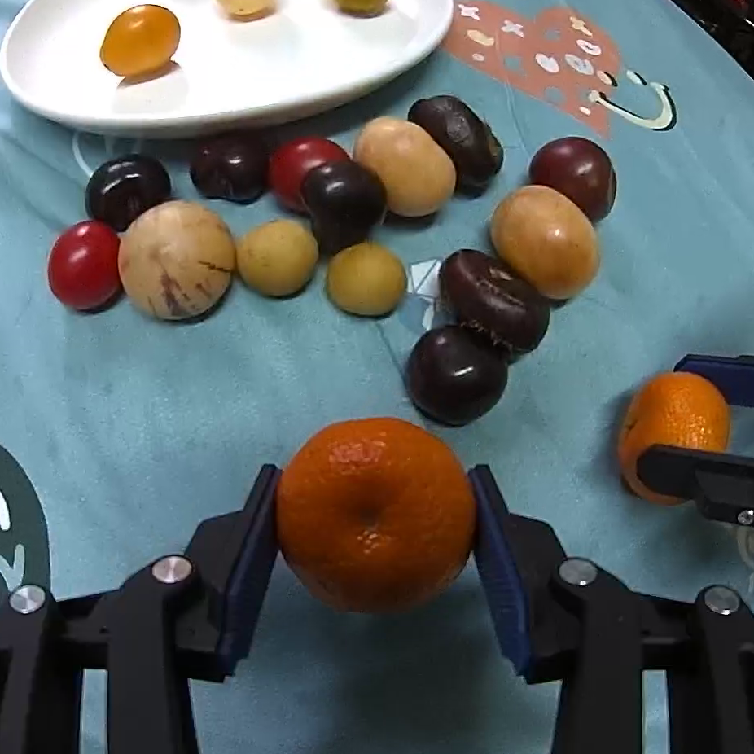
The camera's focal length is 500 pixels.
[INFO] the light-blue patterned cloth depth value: 16.2 cm
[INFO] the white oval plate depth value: 20.4 cm
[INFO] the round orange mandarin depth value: 9.4 cm
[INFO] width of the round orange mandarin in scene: 4.2 cm
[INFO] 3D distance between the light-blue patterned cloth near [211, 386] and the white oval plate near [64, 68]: 20.6 cm
